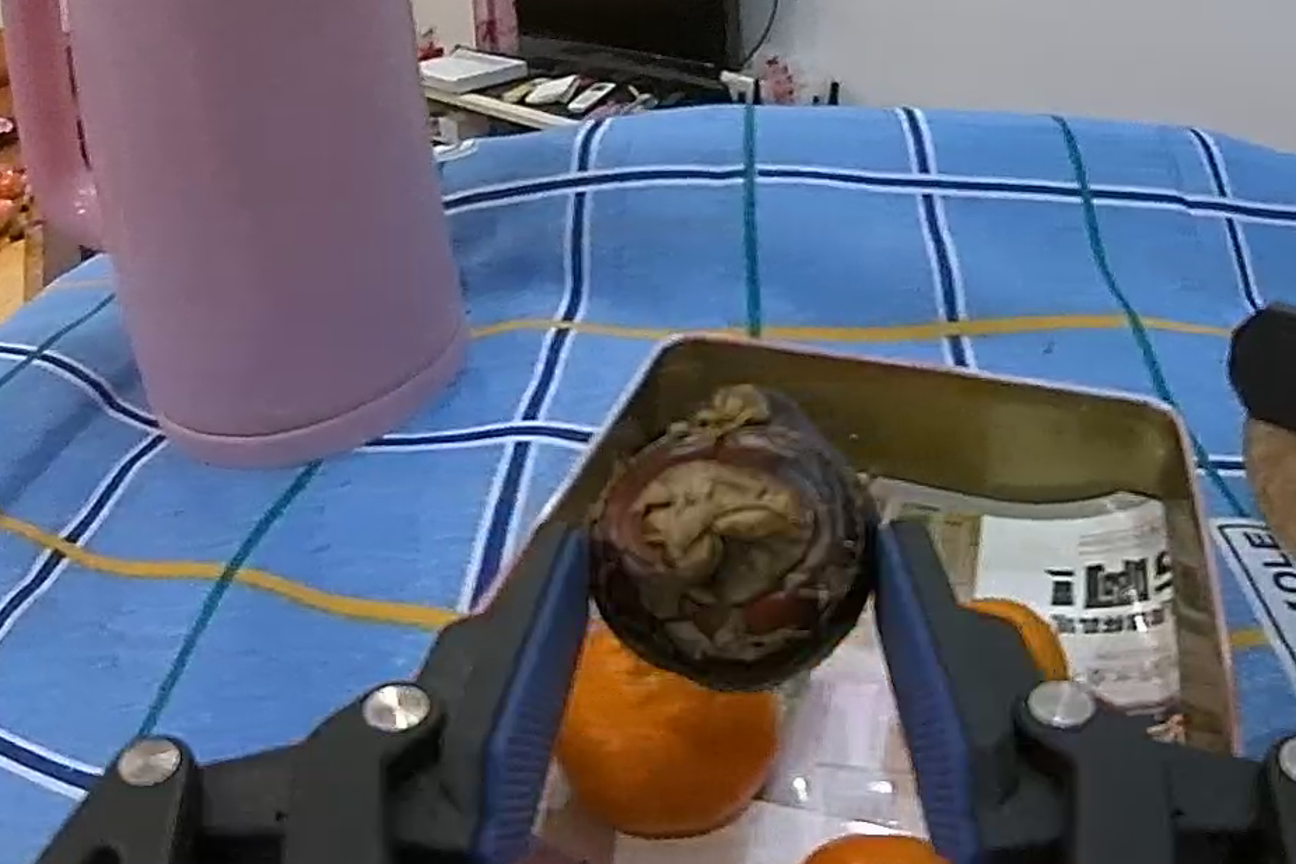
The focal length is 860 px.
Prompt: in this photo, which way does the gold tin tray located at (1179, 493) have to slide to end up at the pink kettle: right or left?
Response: Left.

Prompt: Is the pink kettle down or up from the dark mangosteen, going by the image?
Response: Up.

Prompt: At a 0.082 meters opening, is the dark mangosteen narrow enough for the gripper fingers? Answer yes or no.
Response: Yes.

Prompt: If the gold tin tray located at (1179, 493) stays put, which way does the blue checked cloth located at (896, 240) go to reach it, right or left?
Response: Right.

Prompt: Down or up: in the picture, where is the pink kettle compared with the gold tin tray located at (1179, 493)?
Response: Up.

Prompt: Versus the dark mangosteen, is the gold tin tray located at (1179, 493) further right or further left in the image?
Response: Right.

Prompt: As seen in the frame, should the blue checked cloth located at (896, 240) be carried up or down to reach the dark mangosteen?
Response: Down.

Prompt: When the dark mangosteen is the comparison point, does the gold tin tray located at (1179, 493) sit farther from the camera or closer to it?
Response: Farther.

